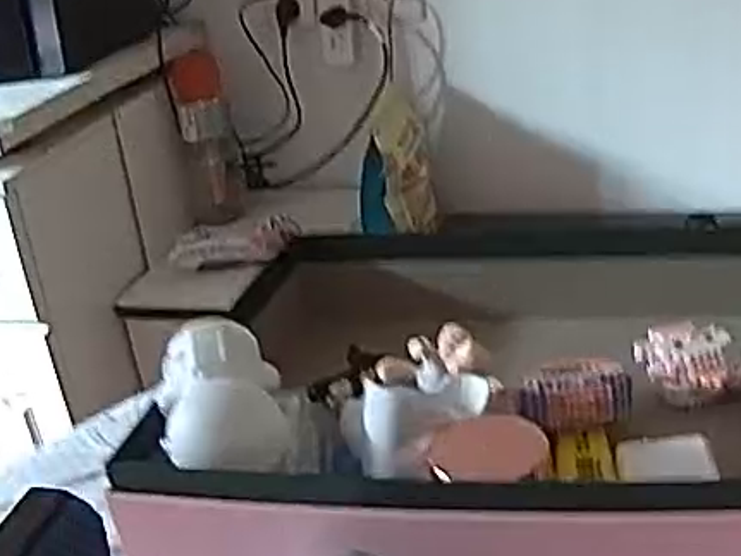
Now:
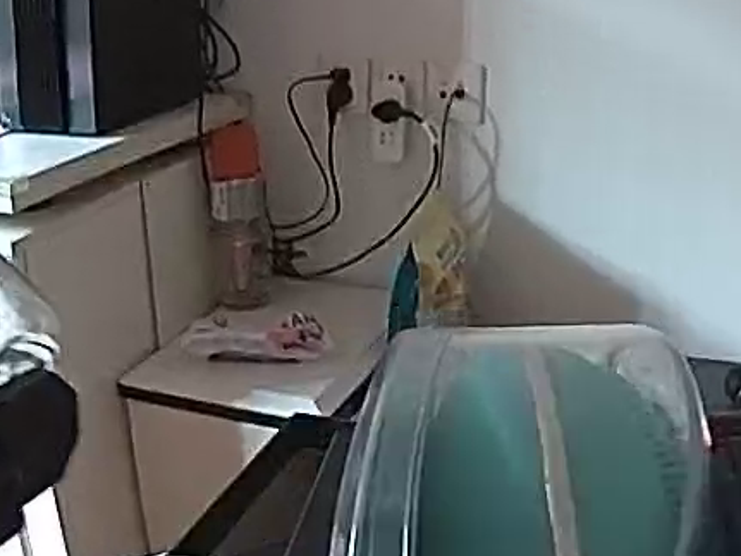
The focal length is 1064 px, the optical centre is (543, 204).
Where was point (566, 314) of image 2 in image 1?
[526, 184]
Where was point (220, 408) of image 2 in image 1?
[211, 312]
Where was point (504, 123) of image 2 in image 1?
[446, 14]
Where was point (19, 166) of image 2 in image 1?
[0, 111]
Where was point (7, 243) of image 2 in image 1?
out of view
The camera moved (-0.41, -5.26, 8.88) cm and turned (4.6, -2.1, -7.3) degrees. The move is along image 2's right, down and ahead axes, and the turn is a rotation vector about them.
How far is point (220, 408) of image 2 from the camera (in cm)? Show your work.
In image 1: (211, 312)
Lens distortion: too large to triangulate
Depth by eye ≈ 119.8 cm
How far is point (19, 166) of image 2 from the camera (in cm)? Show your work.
In image 1: (0, 111)
Lens distortion: too large to triangulate
Depth by eye ≈ 110.3 cm
